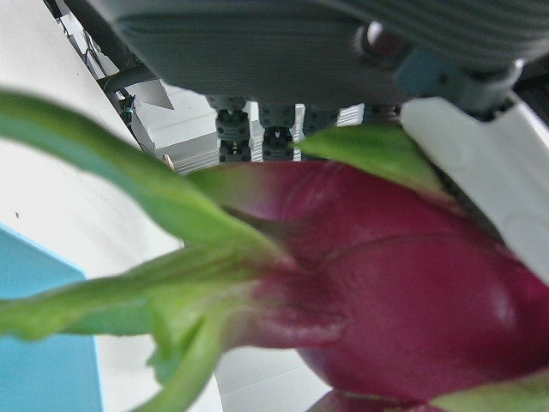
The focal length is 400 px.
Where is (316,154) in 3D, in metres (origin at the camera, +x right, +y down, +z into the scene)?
(0.011, -0.014, 0.110)

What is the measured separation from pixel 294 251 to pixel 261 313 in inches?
0.69

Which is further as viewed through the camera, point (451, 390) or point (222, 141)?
point (222, 141)

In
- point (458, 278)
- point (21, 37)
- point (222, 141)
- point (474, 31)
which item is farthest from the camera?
point (21, 37)

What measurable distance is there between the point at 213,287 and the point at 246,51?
0.184 ft

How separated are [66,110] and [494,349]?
0.116 meters

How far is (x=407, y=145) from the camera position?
96 mm

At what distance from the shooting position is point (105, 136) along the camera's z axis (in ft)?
0.306

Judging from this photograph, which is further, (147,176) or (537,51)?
(147,176)

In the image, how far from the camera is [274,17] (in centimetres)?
7.7

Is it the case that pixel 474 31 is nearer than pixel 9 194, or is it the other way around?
pixel 474 31

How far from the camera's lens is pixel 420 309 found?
9.4cm

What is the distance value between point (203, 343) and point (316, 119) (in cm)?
9.0

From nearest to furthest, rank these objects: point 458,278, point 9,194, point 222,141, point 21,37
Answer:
1. point 458,278
2. point 222,141
3. point 9,194
4. point 21,37

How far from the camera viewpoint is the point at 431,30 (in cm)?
6.5

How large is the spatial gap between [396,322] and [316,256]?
0.081 feet

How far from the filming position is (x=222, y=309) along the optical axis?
0.320ft

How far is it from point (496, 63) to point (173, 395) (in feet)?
0.323

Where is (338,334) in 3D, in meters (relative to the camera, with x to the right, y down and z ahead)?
(0.015, 0.032, 0.097)

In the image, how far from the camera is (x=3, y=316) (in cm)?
10.3

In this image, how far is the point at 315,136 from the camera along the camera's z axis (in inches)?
4.15

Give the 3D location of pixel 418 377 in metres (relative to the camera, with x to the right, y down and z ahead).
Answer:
(0.035, 0.042, 0.097)

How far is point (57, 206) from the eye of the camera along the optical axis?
54.6 centimetres
